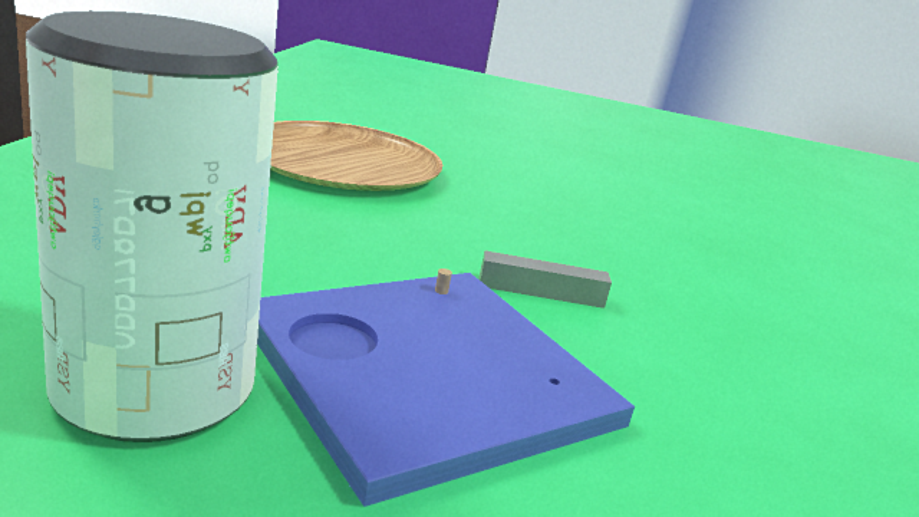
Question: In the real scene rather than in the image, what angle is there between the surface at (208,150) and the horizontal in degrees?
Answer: 90°

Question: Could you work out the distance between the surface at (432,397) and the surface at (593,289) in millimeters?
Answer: 140 mm

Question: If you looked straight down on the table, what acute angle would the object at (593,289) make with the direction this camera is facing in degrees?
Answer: 87°

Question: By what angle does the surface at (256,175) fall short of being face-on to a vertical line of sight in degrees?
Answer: 90°

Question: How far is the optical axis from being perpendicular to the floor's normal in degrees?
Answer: 24°

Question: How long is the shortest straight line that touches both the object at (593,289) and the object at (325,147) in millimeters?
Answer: 108 mm

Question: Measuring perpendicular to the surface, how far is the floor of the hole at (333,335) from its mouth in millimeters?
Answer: 5 mm

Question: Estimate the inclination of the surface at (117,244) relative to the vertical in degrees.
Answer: 0°

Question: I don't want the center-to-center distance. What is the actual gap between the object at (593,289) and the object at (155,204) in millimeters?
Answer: 137 mm

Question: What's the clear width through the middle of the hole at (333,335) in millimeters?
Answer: 35 mm

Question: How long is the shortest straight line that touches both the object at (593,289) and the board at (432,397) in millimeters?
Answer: 9 mm

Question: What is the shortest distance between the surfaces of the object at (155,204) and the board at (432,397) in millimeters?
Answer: 9 mm

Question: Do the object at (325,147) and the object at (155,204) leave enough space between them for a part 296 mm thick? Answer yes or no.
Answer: no

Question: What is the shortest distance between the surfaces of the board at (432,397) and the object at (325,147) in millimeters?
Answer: 121 mm

